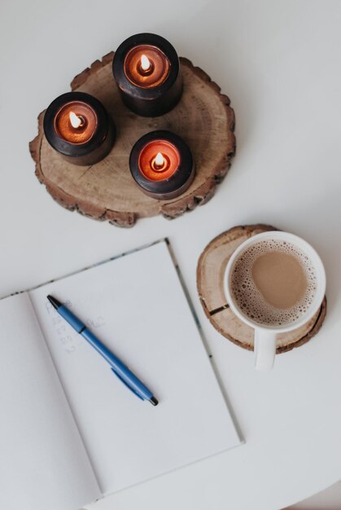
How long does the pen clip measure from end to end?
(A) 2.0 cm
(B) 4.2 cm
B

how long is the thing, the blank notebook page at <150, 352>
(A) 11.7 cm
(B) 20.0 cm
B

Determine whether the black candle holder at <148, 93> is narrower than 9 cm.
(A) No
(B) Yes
B

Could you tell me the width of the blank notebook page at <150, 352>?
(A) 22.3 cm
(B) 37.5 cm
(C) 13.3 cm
C

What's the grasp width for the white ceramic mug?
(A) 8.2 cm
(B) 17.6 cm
A

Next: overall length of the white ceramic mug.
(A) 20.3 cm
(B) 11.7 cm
B

